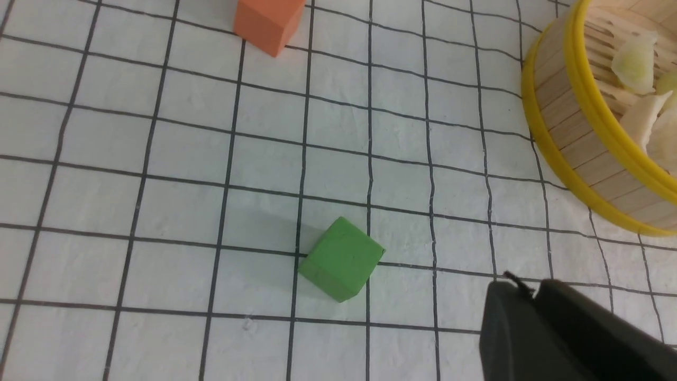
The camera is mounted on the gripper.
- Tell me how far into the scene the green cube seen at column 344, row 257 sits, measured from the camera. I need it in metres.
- Approx. 0.278 m.
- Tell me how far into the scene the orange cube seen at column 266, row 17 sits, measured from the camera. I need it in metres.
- Approx. 0.321 m.
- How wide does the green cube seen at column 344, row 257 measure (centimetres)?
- Approx. 3.6 cm.
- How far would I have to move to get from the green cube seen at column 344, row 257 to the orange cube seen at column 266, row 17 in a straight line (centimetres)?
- Approx. 17.0 cm.
